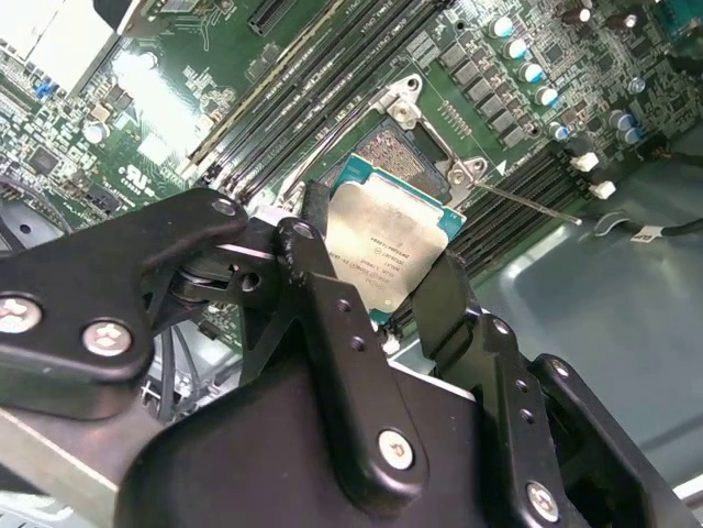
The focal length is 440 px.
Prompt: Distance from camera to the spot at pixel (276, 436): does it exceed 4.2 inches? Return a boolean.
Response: false

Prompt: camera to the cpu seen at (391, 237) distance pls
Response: Depth: 14.5 centimetres.

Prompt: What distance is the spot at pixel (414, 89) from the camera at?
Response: Estimated at 21.5 centimetres.

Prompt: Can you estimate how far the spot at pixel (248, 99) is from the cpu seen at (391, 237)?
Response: ~11.7 centimetres

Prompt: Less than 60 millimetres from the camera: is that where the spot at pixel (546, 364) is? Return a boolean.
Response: false

